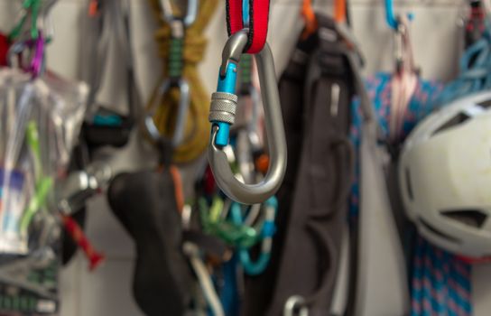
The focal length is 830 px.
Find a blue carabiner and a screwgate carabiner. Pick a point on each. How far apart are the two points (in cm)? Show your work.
Blue carabiner: at (264, 236), depth ~ 93.8 cm
Screwgate carabiner: at (226, 119), depth ~ 54.0 cm
Gap across the image ~ 11.9 cm
Depth gap = 93.8 - 54.0 = 39.8 cm
Straight-line distance = sqrt(gap across the image**2 + depth gap**2) = sqrt(11.9**2 + 39.8**2) = 41.5 cm
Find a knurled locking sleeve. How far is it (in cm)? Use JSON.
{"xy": [223, 107], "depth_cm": 54.0}
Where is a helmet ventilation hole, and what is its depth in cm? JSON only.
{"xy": [467, 217], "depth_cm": 89.0}
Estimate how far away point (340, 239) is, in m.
0.950
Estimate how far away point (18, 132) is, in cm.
94.8
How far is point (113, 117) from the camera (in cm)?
98.6
